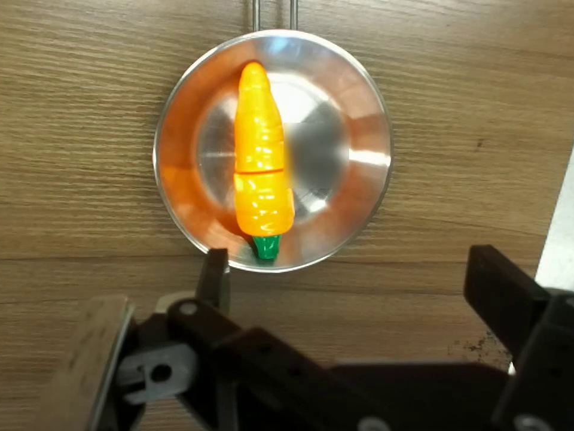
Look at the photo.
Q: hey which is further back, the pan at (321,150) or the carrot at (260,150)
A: pan
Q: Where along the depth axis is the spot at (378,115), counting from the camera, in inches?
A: 10.3
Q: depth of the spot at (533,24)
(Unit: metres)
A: 0.286
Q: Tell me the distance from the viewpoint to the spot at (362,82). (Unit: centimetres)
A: 25.5
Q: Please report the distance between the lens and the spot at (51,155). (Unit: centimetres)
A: 25.5
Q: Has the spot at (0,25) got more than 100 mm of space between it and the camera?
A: Yes
